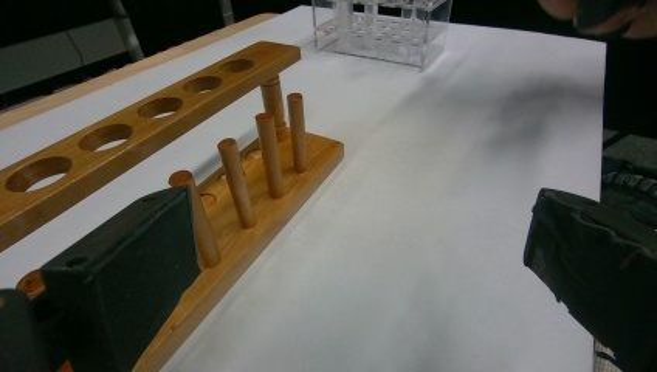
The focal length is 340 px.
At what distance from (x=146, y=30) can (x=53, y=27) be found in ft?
2.227

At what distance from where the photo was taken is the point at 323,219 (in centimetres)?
22.5

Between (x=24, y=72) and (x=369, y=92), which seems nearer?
(x=369, y=92)

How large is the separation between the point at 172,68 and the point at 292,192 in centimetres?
32.0

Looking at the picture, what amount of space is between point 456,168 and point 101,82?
47.7 centimetres

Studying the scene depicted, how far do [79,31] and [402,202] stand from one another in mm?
1836

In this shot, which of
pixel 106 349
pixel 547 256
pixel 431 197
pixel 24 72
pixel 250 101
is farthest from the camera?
pixel 24 72

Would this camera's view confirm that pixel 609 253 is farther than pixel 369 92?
No

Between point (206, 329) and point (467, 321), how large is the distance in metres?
0.131

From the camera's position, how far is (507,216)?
219 mm

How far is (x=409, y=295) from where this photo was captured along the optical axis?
180 millimetres

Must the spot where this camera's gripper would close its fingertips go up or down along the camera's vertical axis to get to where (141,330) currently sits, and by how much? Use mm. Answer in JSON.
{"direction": "down", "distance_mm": 21}

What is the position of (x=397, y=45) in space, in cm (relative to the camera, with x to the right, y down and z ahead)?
(8.5, -17.5, 41.6)

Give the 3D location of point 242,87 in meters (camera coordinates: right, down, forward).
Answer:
(-0.050, -0.057, 0.194)

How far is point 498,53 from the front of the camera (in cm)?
43.1

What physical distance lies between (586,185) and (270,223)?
8.78 inches

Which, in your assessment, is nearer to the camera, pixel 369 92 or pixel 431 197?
pixel 431 197

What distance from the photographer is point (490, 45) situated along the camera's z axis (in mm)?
454

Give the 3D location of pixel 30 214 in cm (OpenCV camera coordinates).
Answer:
(-10.6, 1.0, 11.8)

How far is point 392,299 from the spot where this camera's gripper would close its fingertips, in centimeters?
8.7

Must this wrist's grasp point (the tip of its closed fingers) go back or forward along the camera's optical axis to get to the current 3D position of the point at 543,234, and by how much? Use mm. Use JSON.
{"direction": "back", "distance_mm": 33}

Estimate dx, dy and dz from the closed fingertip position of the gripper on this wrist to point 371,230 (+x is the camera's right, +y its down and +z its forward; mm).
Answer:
(18, 21, 103)

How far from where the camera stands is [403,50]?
41.9 cm

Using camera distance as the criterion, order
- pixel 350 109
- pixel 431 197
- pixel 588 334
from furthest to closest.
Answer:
1. pixel 350 109
2. pixel 431 197
3. pixel 588 334

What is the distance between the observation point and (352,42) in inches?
17.41

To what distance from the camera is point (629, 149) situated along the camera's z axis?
48.38 inches

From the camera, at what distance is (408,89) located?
365 millimetres
